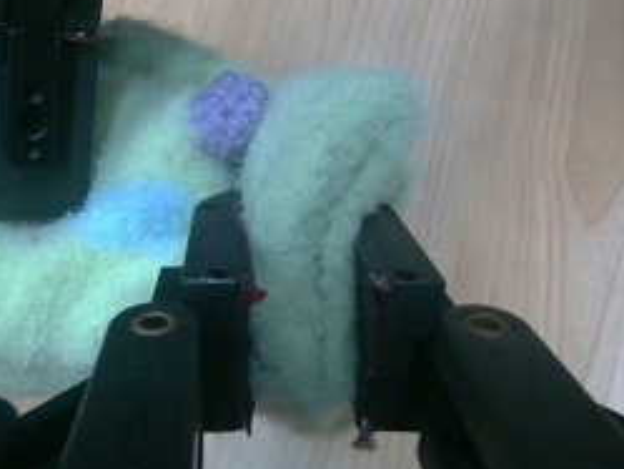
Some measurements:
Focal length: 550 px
**Question:** How far is the point at (419, 400) from where the picture was taken (mm)? A rough figure will do. Write numbers in words.
**Answer:** Eighty millimetres.

**Question:** Can you tell how far the fuzzy green glove seen at (21, 269) is from the camera (mm)? A rough figure will do. Write numbers in words.
**Answer:** Eighty-eight millimetres.

**Question:** Does the point at (38, 159) lie farther from the camera than the point at (542, 284)?
**Answer:** No.

**Question:** How far from the camera would you say the point at (352, 26) is (mm)? A rough figure will do. Write numbers in words.
**Answer:** Two hundred seventy-four millimetres.

**Question:** How much further from the camera does the point at (592, 139) appear to be than the point at (136, 259) (mm)? A rough figure will do. Write numbers in words.
**Answer:** One hundred twenty-nine millimetres.

**Question:** From this vantage point, how far off is the point at (129, 134) (mm)? A rough figure will do. Write numbers in words.
**Answer:** Ninety-five millimetres.

**Question:** Q: distance between the fuzzy green glove seen at (21, 269) and the point at (419, 400) (mm)? A rough figure will do. Write numbers in words.
**Answer:** Sixty-seven millimetres.

